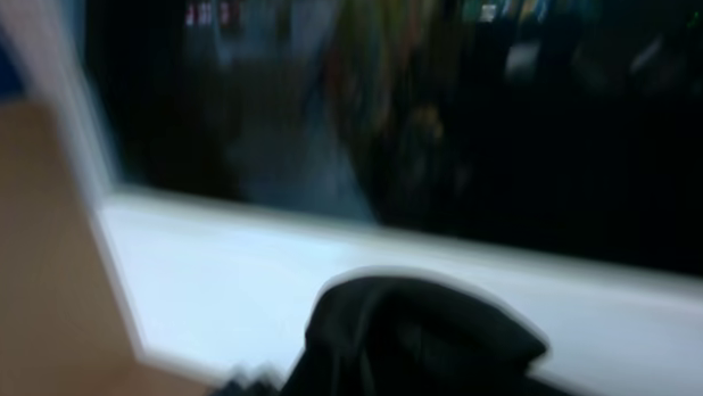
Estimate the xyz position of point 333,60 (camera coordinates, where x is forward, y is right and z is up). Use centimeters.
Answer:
(50.2, -2.4, 18.7)

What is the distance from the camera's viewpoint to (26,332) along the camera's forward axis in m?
0.614

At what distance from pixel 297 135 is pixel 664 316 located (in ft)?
1.703

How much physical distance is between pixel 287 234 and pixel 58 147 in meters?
0.432

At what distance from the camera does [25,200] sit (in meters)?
0.590

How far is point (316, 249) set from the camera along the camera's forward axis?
21.56 inches

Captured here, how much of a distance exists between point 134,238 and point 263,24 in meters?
0.442

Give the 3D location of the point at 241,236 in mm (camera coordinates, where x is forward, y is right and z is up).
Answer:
(585, -174, -60)

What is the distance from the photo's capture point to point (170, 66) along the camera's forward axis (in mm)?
580

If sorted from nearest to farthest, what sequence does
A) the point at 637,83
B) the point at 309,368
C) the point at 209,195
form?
the point at 309,368, the point at 637,83, the point at 209,195

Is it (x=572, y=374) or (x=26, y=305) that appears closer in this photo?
(x=572, y=374)

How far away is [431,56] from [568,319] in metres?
0.375

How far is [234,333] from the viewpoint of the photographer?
680 mm

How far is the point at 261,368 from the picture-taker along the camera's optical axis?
695 mm

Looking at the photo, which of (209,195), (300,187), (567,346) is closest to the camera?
(567,346)

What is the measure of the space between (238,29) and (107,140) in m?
0.347

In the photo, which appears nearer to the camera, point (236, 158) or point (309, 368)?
point (309, 368)

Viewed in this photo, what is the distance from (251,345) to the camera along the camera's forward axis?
676mm

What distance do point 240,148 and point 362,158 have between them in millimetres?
203

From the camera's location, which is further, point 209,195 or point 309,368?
point 209,195

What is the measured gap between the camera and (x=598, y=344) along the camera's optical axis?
0.462 metres

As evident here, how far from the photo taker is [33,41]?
1.902ft

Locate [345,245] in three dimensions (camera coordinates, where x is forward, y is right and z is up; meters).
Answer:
(0.531, -0.009, -0.067)
